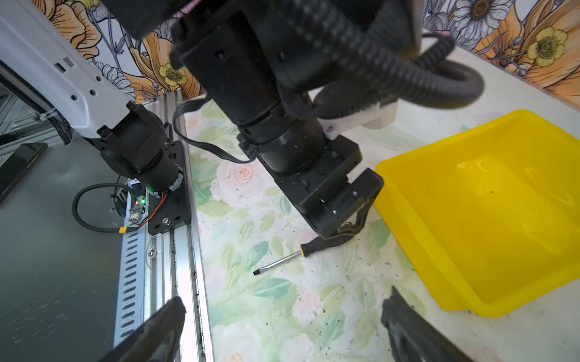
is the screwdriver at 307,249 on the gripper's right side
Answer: Yes.
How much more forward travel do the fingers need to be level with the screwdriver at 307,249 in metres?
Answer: 0.158
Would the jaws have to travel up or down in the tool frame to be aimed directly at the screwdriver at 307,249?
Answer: down
